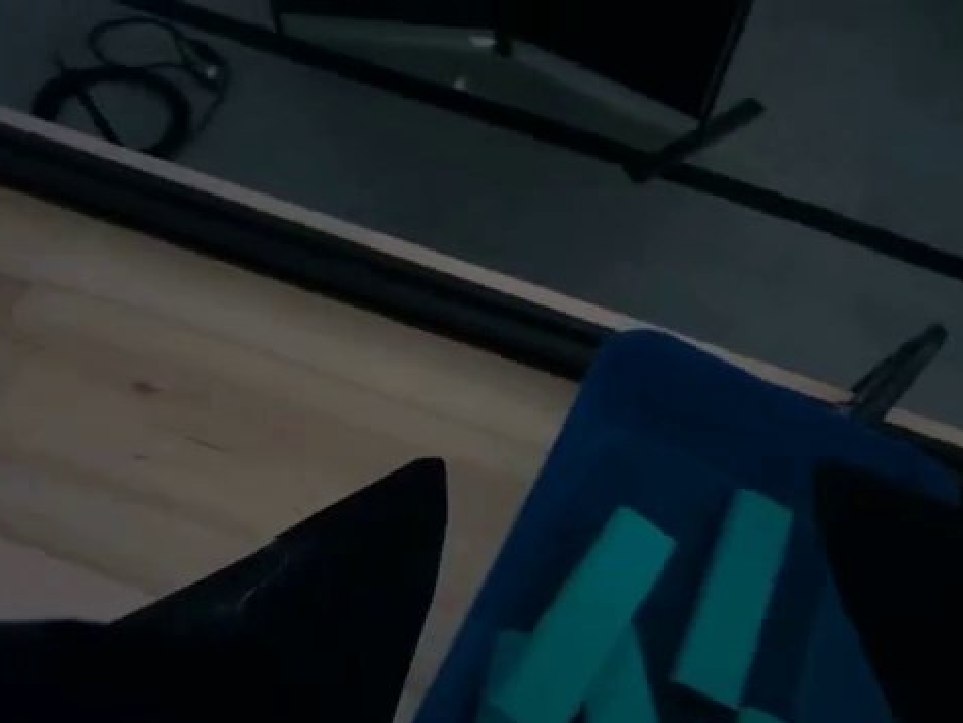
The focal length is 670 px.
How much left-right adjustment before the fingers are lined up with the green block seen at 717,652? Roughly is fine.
0.04m right
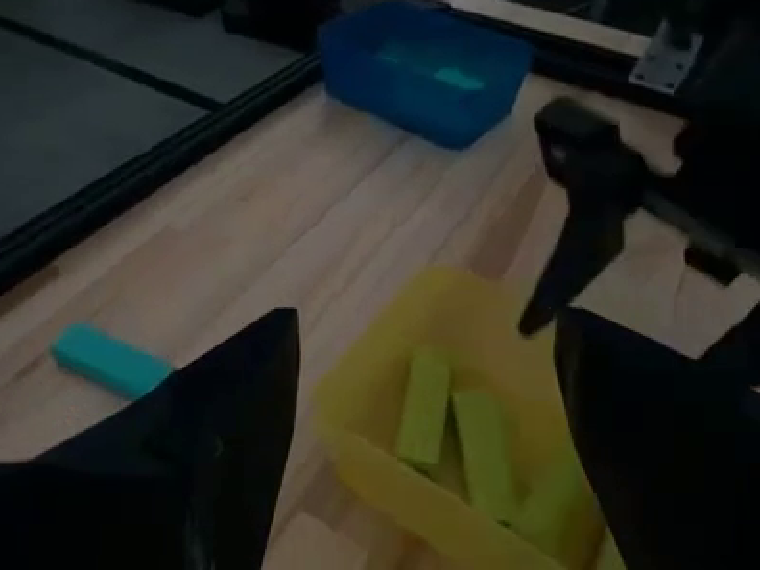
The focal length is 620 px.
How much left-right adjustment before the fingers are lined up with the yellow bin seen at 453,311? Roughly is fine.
0.04m right
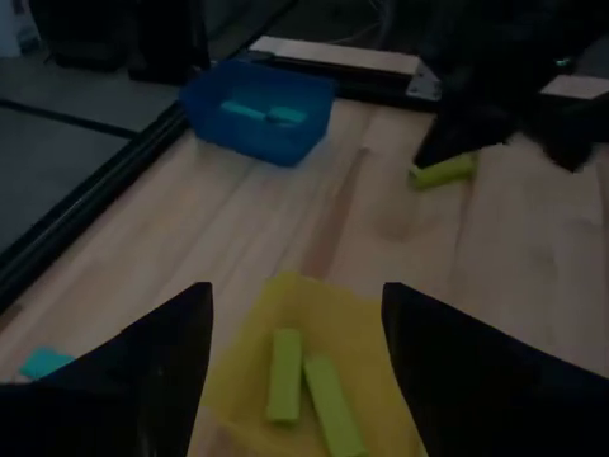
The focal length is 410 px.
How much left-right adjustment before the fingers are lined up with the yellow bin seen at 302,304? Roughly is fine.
0.02m right
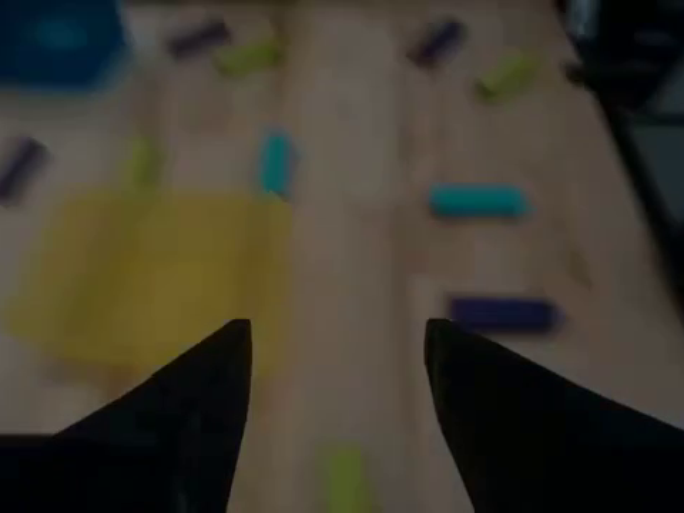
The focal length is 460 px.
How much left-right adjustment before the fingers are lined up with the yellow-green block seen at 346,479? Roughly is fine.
0.02m right
